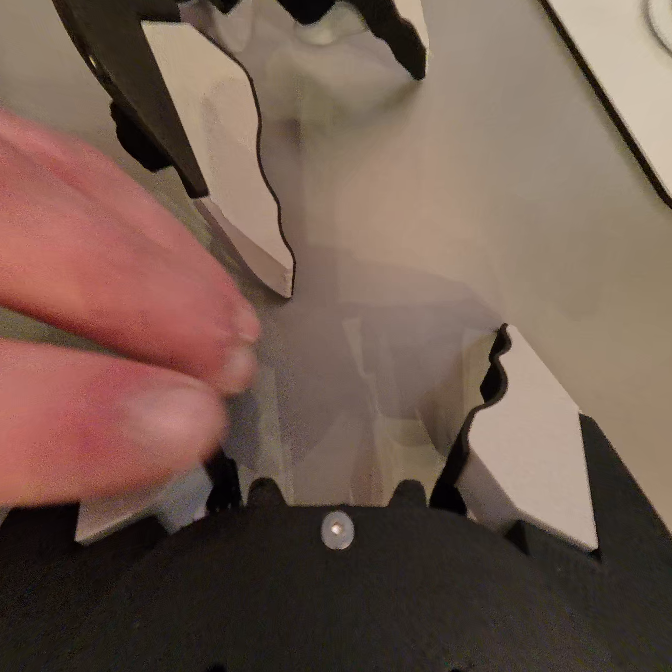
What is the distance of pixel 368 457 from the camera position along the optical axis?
0.130 metres

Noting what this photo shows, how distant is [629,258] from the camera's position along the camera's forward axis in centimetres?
14.6

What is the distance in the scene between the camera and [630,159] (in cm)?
15.5

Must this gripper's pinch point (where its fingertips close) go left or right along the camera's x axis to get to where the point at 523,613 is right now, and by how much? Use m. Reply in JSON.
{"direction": "right", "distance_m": 0.027}

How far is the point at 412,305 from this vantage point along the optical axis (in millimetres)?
142

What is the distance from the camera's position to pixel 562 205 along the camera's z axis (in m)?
0.151

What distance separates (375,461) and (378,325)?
6.4 centimetres

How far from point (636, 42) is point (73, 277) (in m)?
0.294

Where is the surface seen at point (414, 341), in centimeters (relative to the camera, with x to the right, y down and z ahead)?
(3.9, 0.3, 13.9)

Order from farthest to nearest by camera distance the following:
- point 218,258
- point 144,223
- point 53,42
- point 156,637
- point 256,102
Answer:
point 53,42, point 218,258, point 256,102, point 144,223, point 156,637

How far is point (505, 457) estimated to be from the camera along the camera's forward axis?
66mm

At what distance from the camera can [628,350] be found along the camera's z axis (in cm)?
13.8

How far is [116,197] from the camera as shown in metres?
0.067

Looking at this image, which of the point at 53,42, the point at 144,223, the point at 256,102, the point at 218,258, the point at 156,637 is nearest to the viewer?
the point at 156,637

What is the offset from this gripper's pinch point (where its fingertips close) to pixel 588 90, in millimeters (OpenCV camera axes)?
(145, -127, 10)

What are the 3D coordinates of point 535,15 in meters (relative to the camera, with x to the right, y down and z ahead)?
(0.121, -0.194, 0.171)

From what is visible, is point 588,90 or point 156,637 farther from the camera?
point 588,90

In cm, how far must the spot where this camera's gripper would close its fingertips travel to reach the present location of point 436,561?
11.9

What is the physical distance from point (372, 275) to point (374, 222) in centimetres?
2.9

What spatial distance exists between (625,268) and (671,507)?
0.113m

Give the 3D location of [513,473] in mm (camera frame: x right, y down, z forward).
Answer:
(40, 31, 63)

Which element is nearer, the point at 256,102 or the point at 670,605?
the point at 670,605

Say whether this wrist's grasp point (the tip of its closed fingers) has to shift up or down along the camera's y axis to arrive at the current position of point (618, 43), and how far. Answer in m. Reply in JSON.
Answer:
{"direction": "up", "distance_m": 0.154}

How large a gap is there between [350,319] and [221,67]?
0.101 meters

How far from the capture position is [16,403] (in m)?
0.040

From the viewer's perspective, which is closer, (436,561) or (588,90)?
(436,561)

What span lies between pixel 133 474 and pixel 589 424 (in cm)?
10.4
